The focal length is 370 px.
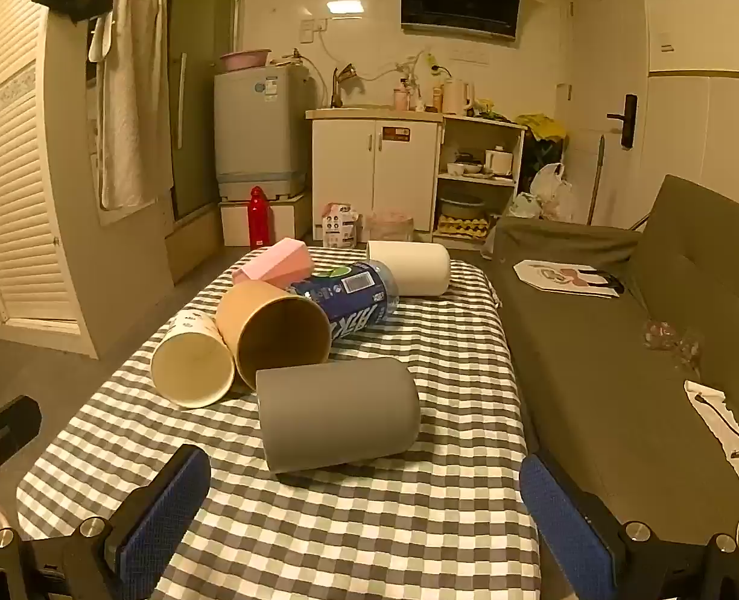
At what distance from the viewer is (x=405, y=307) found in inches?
18.10

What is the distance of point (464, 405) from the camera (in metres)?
0.299

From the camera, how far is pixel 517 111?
207.3 centimetres

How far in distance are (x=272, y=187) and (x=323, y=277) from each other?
1.810 meters

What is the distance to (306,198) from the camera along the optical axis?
7.119ft

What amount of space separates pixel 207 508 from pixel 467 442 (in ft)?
0.635

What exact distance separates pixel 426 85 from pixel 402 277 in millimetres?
2148

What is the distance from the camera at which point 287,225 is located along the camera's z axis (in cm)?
208.2

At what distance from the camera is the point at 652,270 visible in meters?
0.926

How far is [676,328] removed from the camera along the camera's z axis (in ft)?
2.468

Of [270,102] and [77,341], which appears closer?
[77,341]

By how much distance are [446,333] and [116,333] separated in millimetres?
1372

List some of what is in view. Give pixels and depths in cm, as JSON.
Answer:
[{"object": "checked tablecloth", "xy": [367, 540], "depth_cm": 18.8}, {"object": "pink faceted cup", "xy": [277, 263], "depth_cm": 44.9}, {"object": "brown paper cup", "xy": [277, 329], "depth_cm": 33.5}, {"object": "blue can", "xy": [355, 299], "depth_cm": 36.6}, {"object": "grey sofa", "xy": [588, 359], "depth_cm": 70.9}, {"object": "grey cup", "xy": [337, 413], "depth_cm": 21.4}]

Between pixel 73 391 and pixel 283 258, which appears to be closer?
pixel 283 258

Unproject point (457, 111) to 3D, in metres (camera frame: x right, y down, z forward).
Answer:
(0.506, -1.108, 1.934)

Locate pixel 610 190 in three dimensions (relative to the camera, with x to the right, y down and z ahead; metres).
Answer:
(1.122, -0.545, 1.431)

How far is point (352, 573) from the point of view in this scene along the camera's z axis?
167 millimetres

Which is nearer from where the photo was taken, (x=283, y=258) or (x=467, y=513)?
(x=467, y=513)
